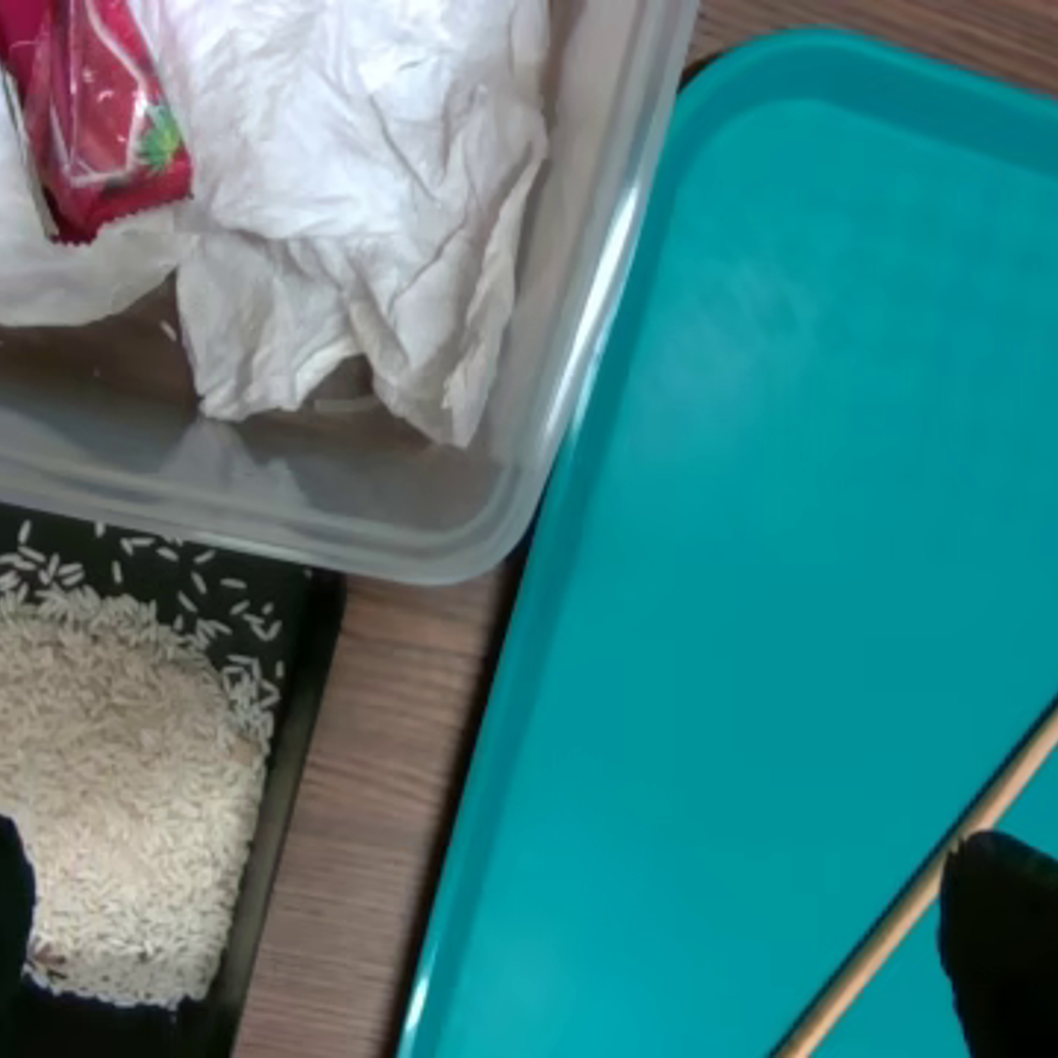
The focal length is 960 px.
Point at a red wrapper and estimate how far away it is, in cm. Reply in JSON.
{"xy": [113, 163], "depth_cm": 21.9}
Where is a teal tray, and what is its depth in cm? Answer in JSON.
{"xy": [1006, 398], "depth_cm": 28.9}
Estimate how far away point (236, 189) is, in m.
0.226
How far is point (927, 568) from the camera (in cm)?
29.7
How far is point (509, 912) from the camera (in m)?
0.306
